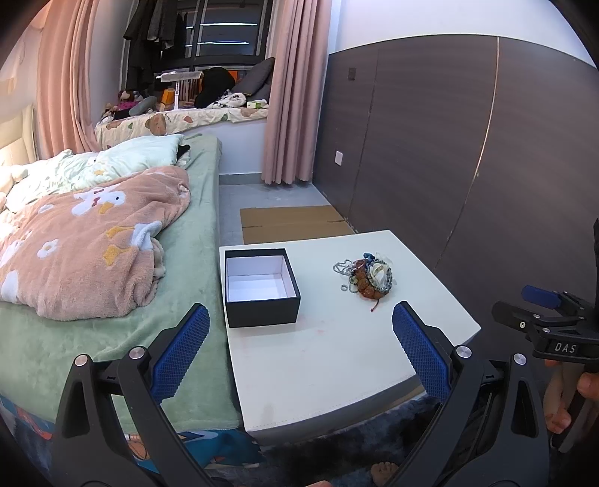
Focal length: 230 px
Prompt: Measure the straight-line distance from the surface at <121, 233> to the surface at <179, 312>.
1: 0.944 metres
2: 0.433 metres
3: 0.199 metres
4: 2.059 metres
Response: 3: 0.199 metres

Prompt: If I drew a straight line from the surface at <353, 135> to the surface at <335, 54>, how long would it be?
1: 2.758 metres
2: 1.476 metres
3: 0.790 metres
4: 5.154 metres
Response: 3: 0.790 metres

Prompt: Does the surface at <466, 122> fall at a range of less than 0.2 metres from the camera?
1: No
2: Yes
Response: 1: No

